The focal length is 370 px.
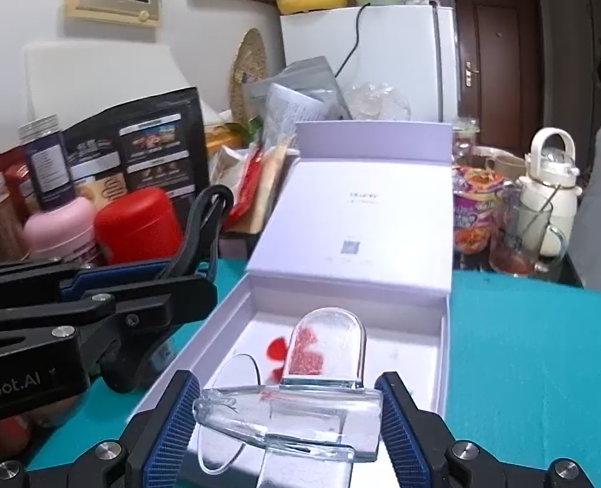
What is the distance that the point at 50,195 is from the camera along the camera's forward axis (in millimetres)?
376

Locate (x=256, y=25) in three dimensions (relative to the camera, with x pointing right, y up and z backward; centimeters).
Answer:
(-12.7, 67.7, -97.8)

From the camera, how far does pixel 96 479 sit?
0.057 meters

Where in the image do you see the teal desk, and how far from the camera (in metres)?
[532,351], 0.311 metres

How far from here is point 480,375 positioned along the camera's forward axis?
0.990 ft

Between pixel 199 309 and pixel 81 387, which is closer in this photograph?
pixel 81 387

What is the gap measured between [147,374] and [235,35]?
0.904 m

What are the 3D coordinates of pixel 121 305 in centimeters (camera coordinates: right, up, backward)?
(-6.2, -2.0, -11.4)

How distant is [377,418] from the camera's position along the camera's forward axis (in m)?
0.087

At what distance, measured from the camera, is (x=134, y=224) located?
0.374 metres

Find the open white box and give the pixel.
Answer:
(437, 368)

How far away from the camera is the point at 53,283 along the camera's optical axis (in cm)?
13.2

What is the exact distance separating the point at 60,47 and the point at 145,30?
0.212 meters

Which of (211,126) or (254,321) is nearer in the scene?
(254,321)

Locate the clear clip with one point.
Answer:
(301, 441)

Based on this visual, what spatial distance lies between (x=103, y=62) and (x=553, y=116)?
369.5 cm

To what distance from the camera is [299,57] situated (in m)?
1.002

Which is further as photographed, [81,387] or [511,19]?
[511,19]

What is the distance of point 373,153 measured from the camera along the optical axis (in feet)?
1.647

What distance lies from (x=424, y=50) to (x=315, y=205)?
0.728m
